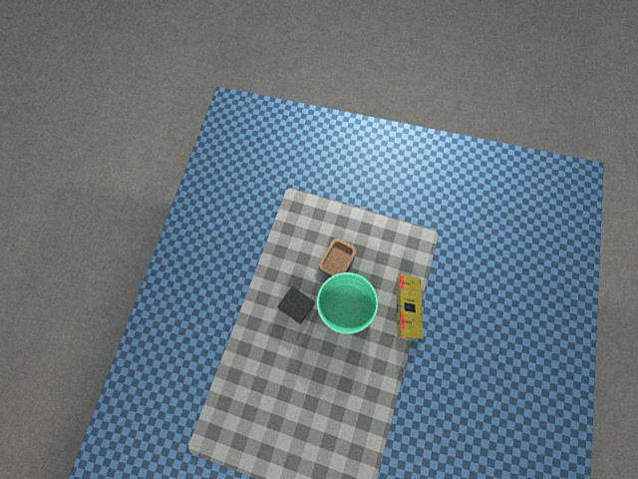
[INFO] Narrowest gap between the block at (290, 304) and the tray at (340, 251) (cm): 6.2
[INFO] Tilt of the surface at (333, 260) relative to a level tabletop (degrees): 1
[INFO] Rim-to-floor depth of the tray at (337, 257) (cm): 0.9
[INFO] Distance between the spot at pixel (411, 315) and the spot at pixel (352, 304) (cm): 11.6
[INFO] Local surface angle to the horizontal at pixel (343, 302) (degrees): 0
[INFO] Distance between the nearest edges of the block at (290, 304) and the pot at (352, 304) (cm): 0.7
